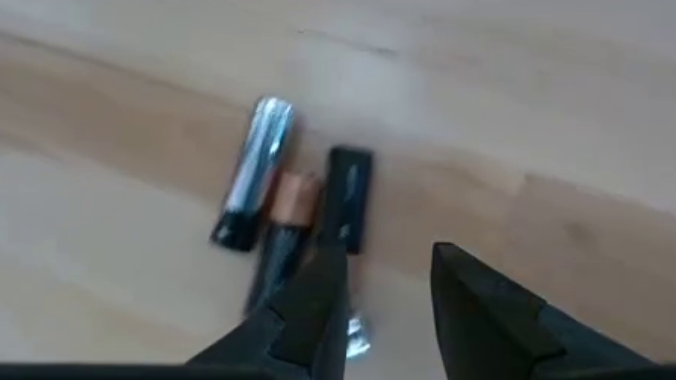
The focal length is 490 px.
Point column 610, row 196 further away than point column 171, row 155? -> No
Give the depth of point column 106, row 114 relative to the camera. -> 176 millimetres
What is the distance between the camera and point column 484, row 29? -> 154 millimetres
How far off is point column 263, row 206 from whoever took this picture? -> 157 millimetres
